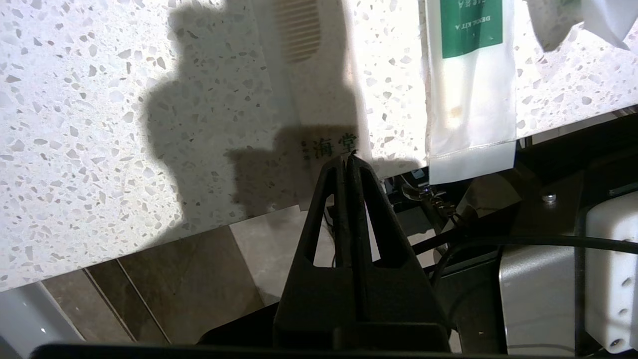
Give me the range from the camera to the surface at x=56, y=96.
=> 130 mm
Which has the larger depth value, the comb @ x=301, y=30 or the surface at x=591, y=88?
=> the surface at x=591, y=88
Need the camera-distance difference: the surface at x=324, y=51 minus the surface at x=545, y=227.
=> -85 mm
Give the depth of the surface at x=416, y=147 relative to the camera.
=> 154 mm
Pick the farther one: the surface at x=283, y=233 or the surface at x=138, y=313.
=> the surface at x=283, y=233
